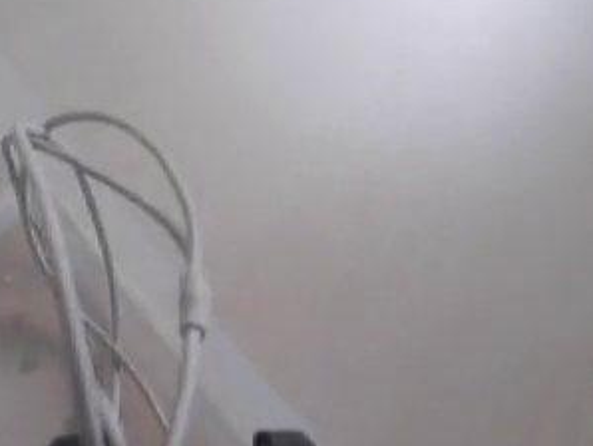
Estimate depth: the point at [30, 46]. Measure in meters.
0.222 m
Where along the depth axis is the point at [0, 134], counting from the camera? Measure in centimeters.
21.0 cm
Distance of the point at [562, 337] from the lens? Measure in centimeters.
30.2 cm
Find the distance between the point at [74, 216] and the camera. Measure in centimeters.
21.5 cm
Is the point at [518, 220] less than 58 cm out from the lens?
Yes
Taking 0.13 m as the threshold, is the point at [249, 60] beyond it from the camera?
Yes
